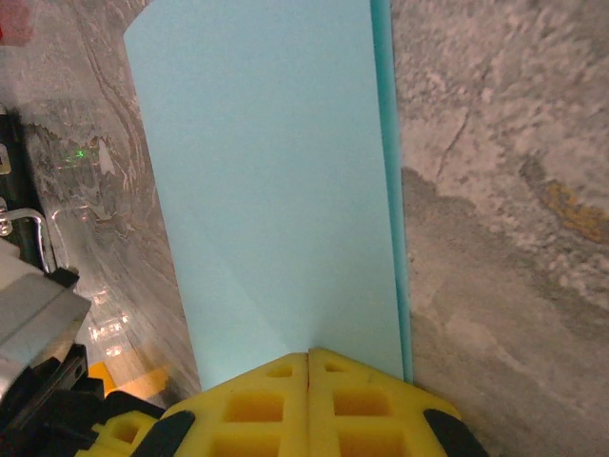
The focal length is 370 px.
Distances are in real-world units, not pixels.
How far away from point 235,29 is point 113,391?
0.16 metres

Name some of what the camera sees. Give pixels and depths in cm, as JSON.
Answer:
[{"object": "paper", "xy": [276, 190], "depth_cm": 9.0}]

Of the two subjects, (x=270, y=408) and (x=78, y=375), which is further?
(x=78, y=375)

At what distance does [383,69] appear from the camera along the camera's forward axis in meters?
0.06

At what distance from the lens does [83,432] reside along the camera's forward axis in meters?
0.14

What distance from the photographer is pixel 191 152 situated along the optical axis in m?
0.12

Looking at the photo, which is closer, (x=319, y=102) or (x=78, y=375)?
(x=319, y=102)

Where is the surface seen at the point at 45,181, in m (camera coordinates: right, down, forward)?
(-0.224, -0.041, 0.316)

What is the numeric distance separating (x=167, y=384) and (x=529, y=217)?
0.622 ft

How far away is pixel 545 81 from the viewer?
4.7 cm

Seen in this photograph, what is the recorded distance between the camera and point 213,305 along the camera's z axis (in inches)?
5.08

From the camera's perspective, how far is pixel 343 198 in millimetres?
75

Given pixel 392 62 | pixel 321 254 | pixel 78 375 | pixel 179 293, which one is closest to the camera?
pixel 392 62

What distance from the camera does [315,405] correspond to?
6.5 cm

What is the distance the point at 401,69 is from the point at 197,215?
0.273ft

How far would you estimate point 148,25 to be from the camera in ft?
0.39

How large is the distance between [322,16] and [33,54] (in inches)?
10.58

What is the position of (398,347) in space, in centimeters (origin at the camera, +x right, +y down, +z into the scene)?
(1.8, 2.3, 7.3)
